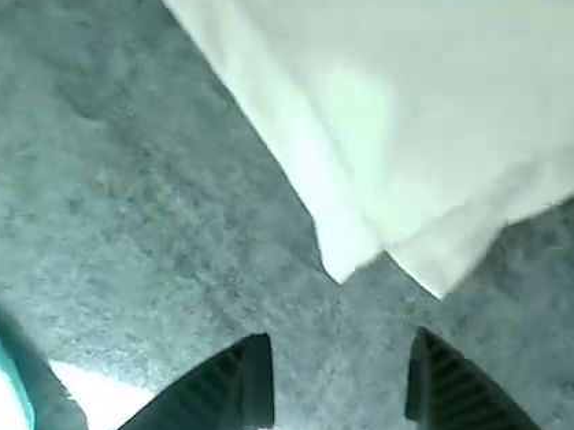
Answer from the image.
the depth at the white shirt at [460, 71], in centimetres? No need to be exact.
About 19 cm
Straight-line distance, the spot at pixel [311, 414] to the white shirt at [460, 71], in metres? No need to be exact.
About 0.13 m
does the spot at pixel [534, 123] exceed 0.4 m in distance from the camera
No
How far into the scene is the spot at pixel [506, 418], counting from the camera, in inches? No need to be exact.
About 4 in
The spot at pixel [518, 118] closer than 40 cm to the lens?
Yes
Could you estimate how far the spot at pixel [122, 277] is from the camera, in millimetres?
About 219 mm
